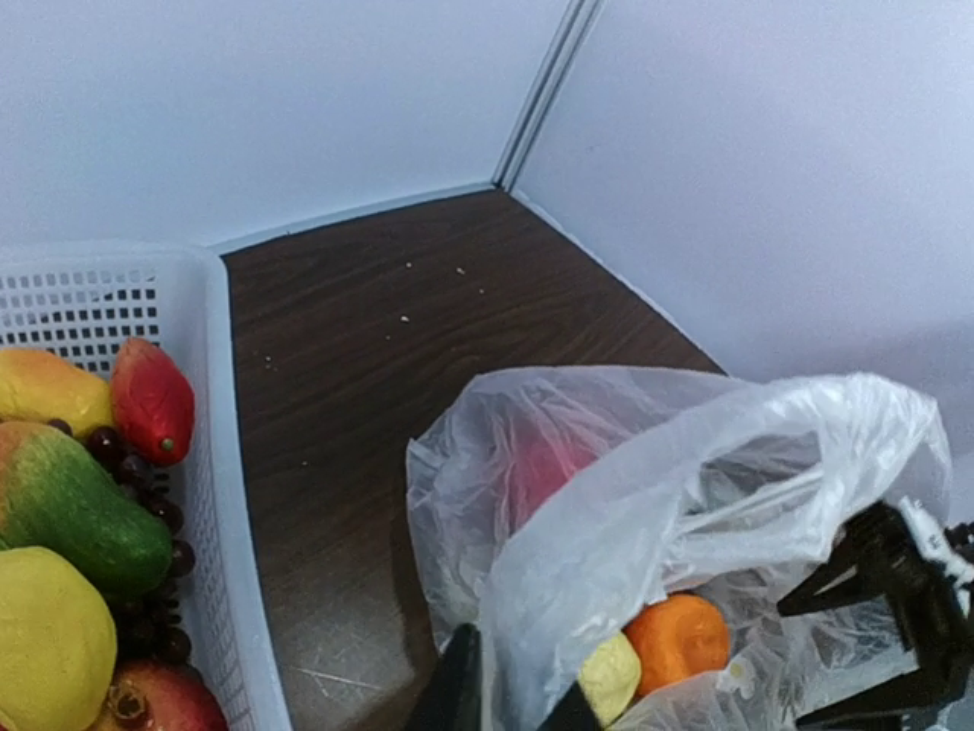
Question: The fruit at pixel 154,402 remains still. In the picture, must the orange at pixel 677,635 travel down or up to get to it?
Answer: up

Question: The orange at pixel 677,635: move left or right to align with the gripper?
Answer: left

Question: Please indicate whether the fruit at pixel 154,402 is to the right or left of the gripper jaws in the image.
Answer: left

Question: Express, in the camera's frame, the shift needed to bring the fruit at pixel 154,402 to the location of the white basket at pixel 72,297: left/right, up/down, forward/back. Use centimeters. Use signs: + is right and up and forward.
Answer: [-9.9, 6.7, 2.3]

